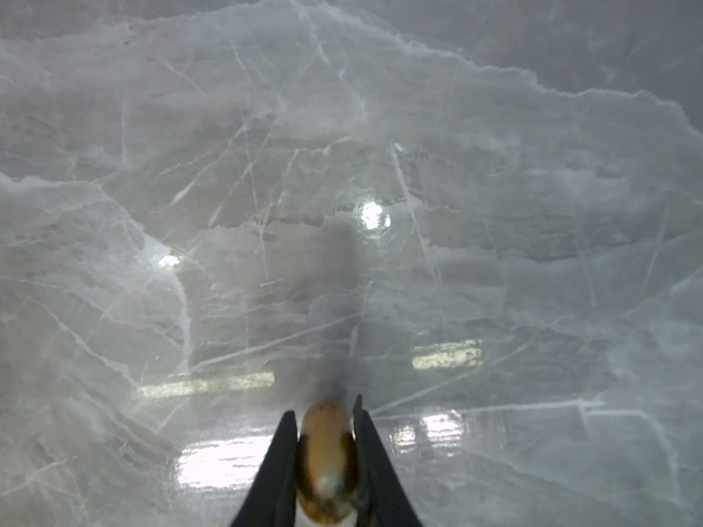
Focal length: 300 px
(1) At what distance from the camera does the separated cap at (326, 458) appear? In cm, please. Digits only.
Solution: 7.7
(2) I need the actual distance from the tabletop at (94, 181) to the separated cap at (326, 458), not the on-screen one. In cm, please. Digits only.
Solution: 12.9
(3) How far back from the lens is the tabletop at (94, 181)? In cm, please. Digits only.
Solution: 11.1
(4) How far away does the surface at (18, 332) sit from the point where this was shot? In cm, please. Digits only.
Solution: 11.3
